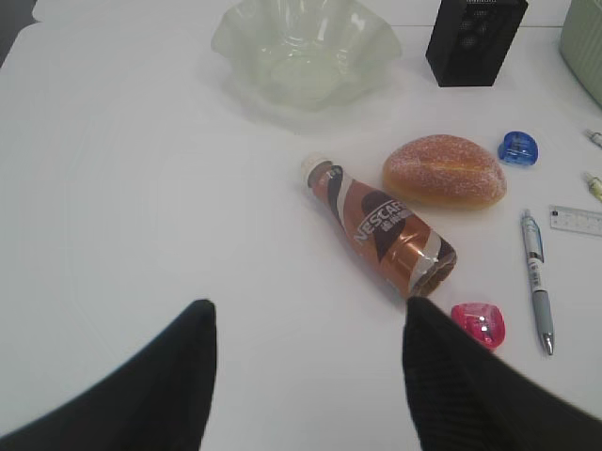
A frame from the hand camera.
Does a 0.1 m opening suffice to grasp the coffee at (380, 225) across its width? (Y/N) Y.
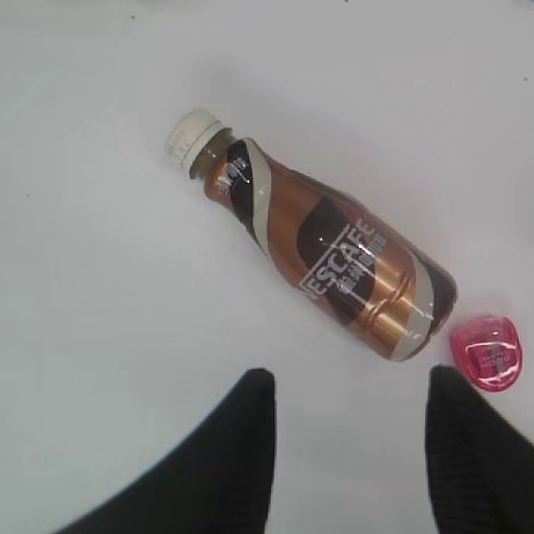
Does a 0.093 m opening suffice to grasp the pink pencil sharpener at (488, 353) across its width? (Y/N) Y.
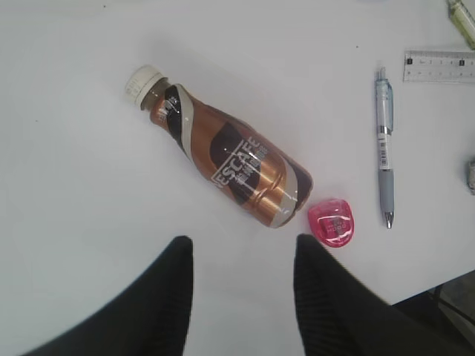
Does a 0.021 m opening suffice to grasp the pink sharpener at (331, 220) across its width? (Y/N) N.
